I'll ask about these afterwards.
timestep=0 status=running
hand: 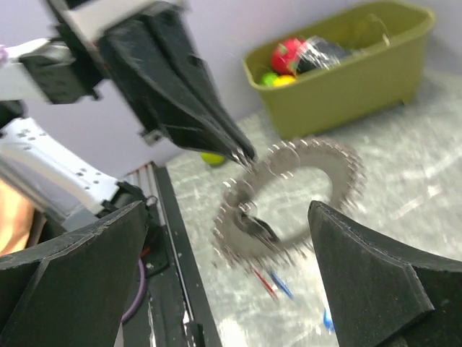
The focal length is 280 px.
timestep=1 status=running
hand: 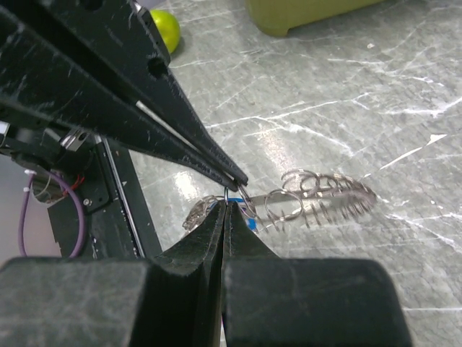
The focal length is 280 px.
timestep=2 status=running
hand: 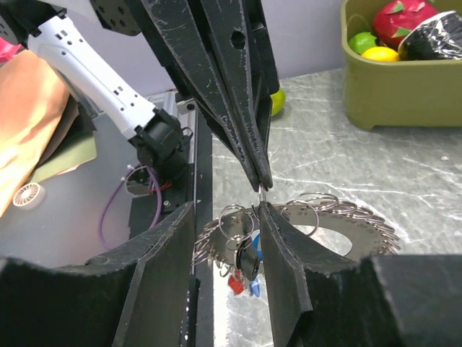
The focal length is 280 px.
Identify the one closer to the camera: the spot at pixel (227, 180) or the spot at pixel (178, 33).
The spot at pixel (178, 33) is nearer.
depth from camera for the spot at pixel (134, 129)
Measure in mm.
468 mm, roughly.
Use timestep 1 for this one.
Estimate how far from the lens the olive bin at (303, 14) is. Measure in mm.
The olive bin at (303, 14) sits about 446 mm away.
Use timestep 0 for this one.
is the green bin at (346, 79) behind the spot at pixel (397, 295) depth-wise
yes
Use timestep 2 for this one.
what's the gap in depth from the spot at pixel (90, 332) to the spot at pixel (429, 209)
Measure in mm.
Around 407 mm deeper.
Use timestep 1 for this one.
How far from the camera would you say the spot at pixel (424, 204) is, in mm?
About 365 mm from the camera.
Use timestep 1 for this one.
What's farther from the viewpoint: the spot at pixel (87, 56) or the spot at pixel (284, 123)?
The spot at pixel (284, 123).
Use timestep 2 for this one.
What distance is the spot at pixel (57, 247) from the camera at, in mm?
It's about 541 mm away.
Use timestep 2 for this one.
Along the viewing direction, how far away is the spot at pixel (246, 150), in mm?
That's 157 mm.
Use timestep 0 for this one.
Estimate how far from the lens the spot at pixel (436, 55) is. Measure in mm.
The depth is 671 mm.
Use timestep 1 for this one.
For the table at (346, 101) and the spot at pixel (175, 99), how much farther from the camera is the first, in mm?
It's 311 mm deeper.
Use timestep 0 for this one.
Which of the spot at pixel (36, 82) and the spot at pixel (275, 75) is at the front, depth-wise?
The spot at pixel (36, 82), it seems.
